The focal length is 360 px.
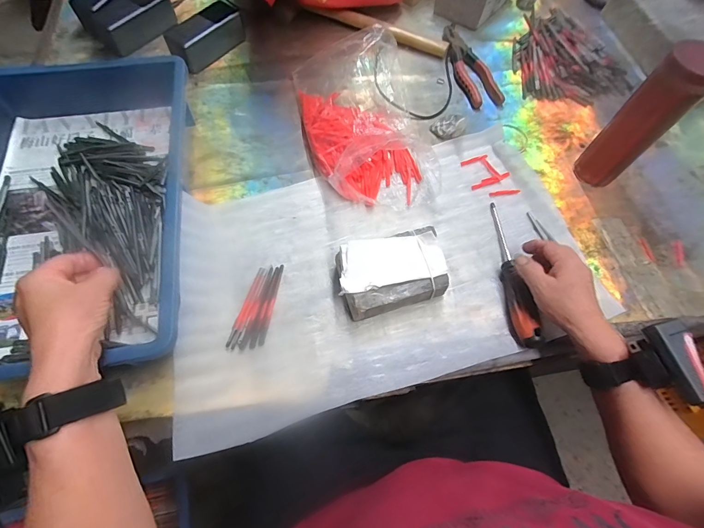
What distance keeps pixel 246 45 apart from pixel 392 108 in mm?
302

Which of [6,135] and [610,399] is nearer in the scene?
[610,399]

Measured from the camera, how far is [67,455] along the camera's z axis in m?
0.23

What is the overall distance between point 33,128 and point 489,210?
685mm

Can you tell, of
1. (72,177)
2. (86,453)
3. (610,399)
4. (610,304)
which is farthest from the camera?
(72,177)

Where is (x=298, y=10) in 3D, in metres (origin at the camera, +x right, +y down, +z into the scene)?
(-0.102, -0.481, 0.679)

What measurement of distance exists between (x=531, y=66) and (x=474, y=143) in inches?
8.66

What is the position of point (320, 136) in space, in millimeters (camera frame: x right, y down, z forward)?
(-46, -187, 526)

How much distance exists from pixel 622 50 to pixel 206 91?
790 mm

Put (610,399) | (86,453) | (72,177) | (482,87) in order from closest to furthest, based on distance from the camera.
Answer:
(86,453) → (610,399) → (72,177) → (482,87)

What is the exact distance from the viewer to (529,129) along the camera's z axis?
1.887ft

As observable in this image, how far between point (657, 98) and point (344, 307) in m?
0.44

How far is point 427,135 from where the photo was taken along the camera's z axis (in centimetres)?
57.1

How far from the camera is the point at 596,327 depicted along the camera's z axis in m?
0.35

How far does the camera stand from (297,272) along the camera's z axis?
45.4cm

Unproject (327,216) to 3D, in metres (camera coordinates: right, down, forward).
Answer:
(-0.034, -0.066, 0.491)

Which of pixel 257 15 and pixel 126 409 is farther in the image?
pixel 257 15

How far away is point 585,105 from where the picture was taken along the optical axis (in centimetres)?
61.6

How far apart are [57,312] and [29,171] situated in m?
0.36

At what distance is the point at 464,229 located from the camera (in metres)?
0.49

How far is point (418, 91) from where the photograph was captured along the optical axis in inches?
24.47

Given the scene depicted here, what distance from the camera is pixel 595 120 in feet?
1.97
